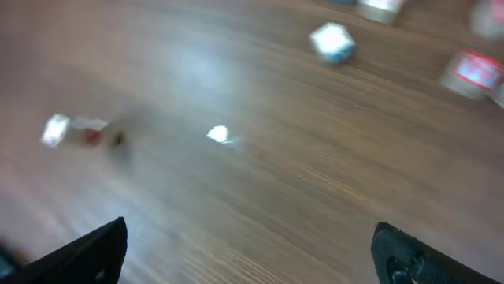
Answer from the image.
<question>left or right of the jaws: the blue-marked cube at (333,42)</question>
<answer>right</answer>
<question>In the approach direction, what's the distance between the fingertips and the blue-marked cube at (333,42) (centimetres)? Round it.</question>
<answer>26</answer>
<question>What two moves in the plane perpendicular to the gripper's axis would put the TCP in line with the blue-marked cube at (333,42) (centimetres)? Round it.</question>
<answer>right: 10 and up: 5</answer>
